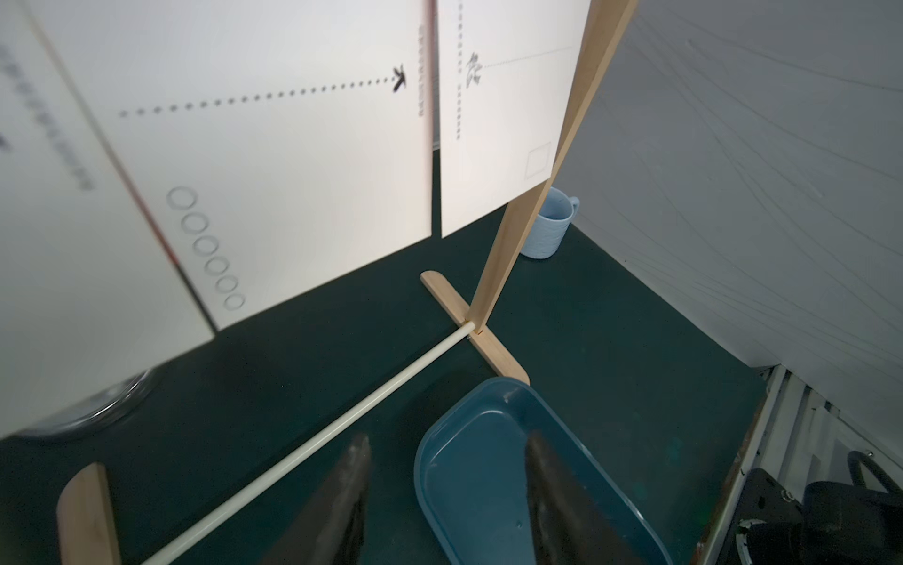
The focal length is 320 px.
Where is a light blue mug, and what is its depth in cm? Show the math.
Pixel: (559, 206)
Edges: (536, 258), (566, 195)
Apparent size = √((566 − 536)² + (258 − 195)²) = 70 px
Actual size ≈ 12.0 cm
Distance = focal length × actual size ÷ apparent size = 320 × 12.0 ÷ 70 = 54.9 cm
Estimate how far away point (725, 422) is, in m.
0.45
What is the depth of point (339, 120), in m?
0.11
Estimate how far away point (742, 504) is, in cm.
38.0
